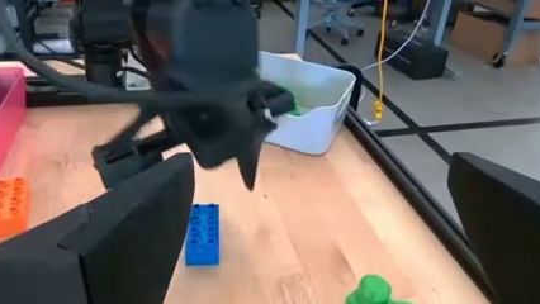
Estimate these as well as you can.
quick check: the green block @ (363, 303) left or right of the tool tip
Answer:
Right
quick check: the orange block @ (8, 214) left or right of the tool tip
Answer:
Left
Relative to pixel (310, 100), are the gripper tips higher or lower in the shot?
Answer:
Lower
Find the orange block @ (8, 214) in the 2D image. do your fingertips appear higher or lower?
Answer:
Higher
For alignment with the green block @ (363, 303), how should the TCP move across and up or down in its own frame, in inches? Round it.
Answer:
Right 2 in; down 9 in
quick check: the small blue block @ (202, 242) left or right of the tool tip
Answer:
Left
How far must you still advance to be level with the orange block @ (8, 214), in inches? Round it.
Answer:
About 9 in
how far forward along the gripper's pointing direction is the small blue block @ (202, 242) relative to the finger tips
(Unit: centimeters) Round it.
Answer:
About 22 cm
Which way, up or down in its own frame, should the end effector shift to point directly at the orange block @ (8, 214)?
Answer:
Down
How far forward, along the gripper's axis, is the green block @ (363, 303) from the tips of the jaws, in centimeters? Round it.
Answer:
About 16 cm
